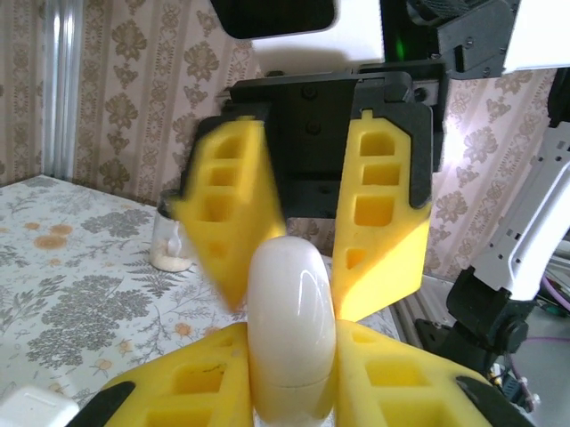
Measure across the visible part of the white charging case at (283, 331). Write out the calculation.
Actual size: about 1.9 cm
Edge pixels: (247, 333), (335, 330)
Size in the image = sqrt((335 - 247)^2 + (333 - 330)^2) = 88 px
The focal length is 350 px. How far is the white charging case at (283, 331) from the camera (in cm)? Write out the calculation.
Distance = focal length * actual size / size in the image = 350 * 1.9 / 88 = 7.6 cm
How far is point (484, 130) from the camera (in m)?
0.666
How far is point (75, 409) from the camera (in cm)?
27.7
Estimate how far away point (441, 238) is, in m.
0.747
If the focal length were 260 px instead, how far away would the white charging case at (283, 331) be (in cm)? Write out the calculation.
Distance = focal length * actual size / size in the image = 260 * 1.9 / 88 = 5.6 cm
